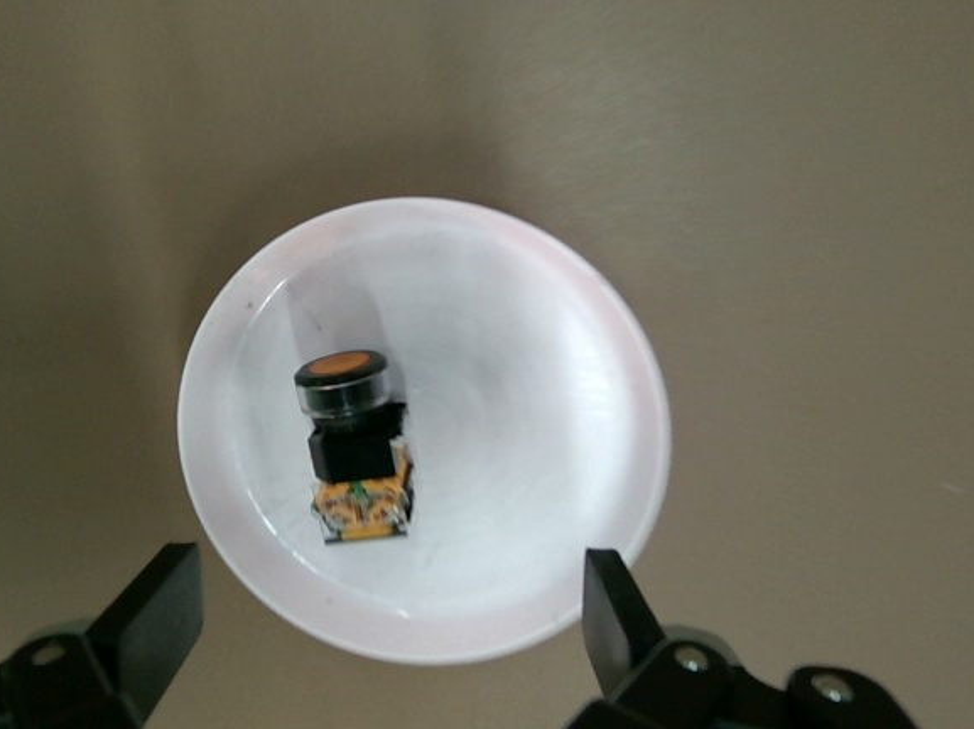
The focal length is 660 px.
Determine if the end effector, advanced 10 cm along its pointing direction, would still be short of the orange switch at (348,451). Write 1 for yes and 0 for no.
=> 0
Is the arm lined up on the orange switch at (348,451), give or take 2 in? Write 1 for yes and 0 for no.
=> 1
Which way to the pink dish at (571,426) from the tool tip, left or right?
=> right
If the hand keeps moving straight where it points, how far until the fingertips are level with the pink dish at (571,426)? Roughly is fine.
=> 0.09 m
